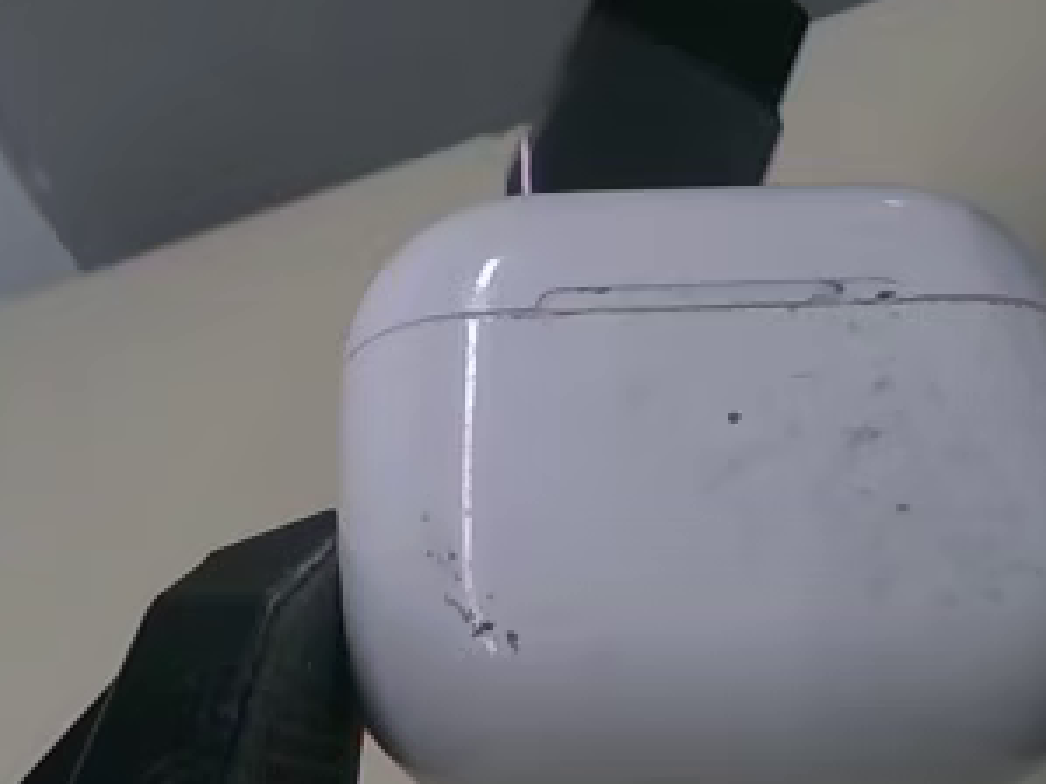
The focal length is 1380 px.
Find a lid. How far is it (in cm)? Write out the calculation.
Pixel: (690, 246)
Endpoints: (378, 277), (1010, 236)
Span in the image = √((1010 - 378)² + (277 - 236)²) = 633 px
Real span ≈ 4.4 cm
Distance from the camera = focal length × real span / span in the image = 1380 × 4.4 / 633 = 9.6 cm
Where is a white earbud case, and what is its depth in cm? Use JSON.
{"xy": [729, 491], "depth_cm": 8.5}
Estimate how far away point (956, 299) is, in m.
0.09
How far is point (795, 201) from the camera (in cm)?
9.7
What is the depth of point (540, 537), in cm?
8.4
